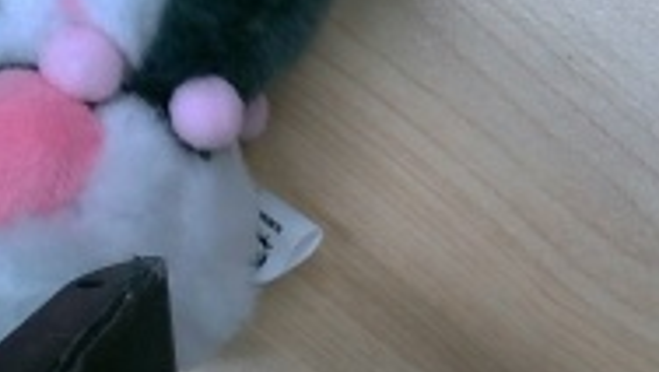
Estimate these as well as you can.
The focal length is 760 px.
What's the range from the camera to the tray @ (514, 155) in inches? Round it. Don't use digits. not found
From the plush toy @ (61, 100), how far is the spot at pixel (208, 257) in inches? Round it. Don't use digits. one inch
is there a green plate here no
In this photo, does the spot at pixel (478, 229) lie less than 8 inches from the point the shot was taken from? yes
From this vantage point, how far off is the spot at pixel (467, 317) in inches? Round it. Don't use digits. five inches
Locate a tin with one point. can't see any tin
